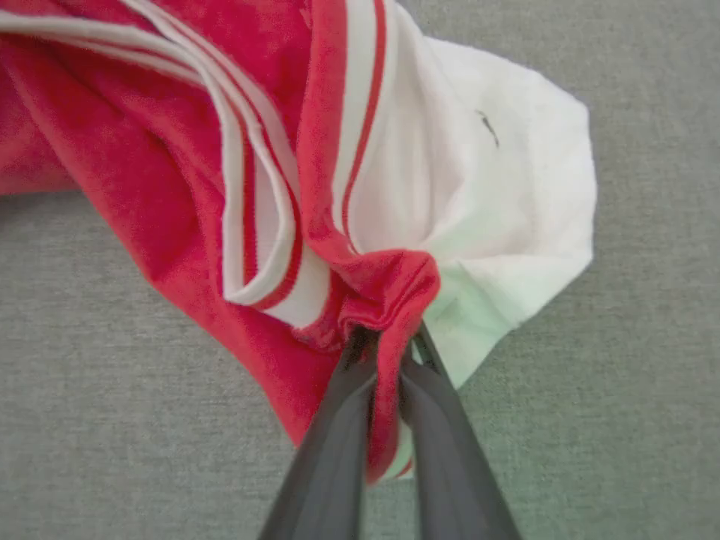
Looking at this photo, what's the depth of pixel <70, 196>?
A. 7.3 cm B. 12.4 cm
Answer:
B.
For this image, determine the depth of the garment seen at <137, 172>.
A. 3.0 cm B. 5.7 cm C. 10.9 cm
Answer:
C.
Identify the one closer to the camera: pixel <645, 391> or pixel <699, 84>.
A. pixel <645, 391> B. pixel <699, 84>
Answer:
A.
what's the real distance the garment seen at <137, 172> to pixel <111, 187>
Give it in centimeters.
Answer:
0.8 cm
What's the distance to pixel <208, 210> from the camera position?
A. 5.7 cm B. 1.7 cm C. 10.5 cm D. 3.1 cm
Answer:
C.
